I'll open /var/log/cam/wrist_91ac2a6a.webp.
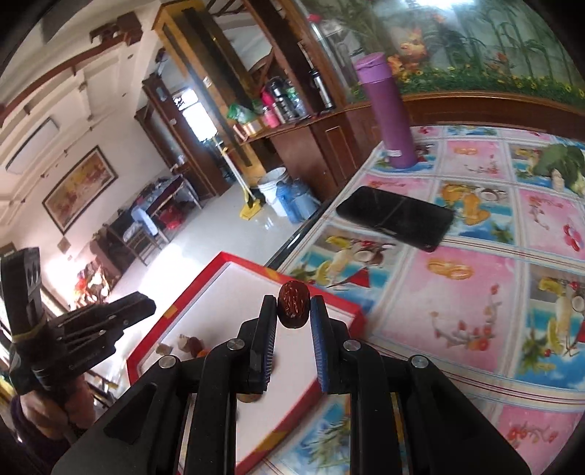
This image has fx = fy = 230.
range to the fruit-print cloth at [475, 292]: 16.0 cm
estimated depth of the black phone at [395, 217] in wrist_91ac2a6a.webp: 27.3 cm
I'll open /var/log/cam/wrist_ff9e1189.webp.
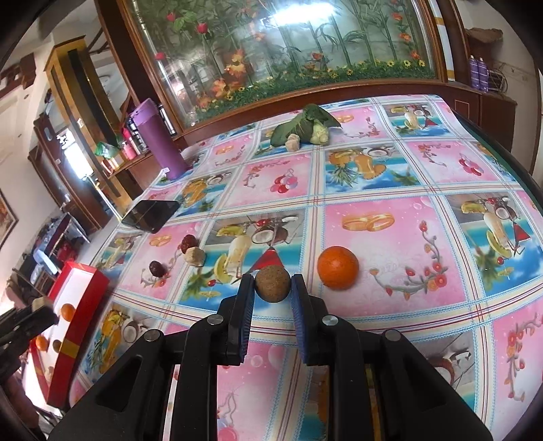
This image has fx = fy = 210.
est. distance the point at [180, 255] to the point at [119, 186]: 213.1 cm
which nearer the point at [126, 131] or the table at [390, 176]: the table at [390, 176]
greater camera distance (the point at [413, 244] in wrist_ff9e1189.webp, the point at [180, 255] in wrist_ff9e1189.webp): the point at [180, 255] in wrist_ff9e1189.webp
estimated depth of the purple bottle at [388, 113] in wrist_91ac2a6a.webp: 31.6 cm
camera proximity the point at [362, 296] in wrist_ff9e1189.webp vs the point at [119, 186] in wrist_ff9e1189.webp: the point at [362, 296] in wrist_ff9e1189.webp
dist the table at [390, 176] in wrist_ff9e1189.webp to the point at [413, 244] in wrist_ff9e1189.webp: 11.0 cm
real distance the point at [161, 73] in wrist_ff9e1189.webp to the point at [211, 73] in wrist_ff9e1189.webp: 41.4 cm
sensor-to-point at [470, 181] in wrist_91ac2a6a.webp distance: 26.1 cm
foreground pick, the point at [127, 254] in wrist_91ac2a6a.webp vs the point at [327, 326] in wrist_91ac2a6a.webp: the point at [327, 326] in wrist_91ac2a6a.webp
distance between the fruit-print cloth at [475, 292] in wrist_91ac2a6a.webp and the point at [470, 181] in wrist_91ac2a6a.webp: 20.5 cm
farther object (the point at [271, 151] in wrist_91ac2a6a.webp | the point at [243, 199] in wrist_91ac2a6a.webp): the point at [243, 199] in wrist_91ac2a6a.webp
